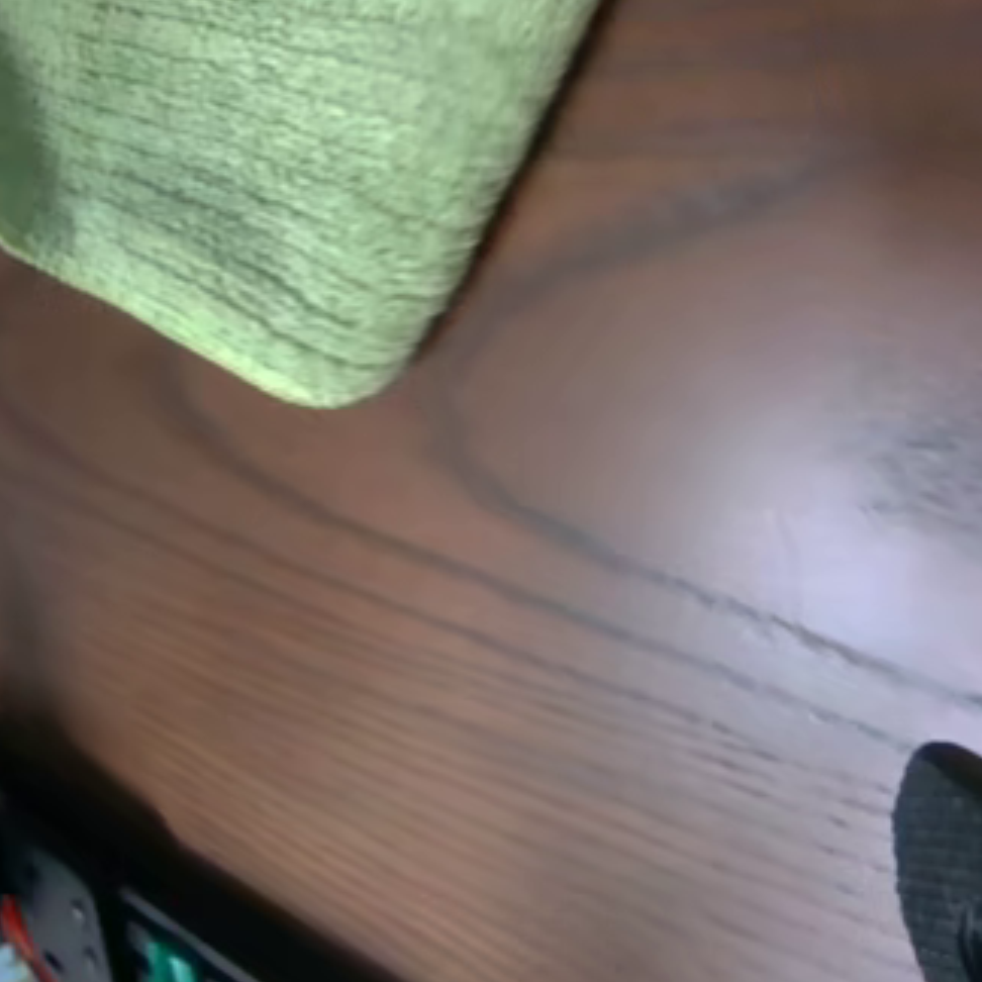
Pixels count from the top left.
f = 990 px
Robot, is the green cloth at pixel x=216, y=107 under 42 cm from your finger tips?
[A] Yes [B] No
A
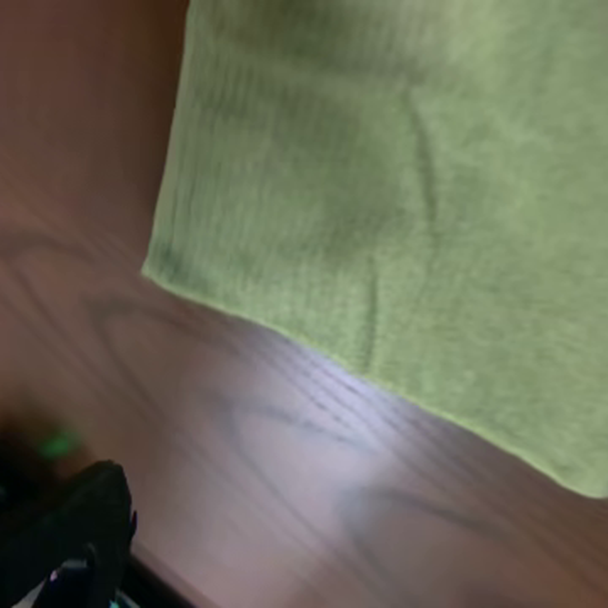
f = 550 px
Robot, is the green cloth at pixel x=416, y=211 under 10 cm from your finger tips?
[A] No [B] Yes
A
